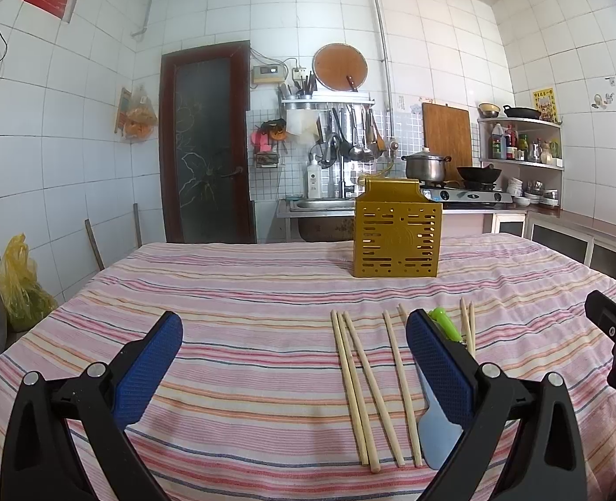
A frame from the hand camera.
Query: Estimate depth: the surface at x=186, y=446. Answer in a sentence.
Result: The surface at x=186, y=446 sits about 0.5 ft away.
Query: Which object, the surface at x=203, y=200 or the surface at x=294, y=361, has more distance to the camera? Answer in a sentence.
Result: It's the surface at x=203, y=200.
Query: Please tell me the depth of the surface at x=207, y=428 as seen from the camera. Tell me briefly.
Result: 0.5 ft, roughly.
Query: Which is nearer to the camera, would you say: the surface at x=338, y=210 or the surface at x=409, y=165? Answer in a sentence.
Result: The surface at x=338, y=210 is closer to the camera.
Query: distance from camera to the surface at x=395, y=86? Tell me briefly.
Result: Close to 5.2 ft.
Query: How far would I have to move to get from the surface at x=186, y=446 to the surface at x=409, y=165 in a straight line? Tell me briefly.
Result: About 5.2 ft.
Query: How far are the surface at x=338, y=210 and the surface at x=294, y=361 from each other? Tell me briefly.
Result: Straight line: 3.3 ft.
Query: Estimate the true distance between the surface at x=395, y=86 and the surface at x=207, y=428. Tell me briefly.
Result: Best guess: 6.6 ft.
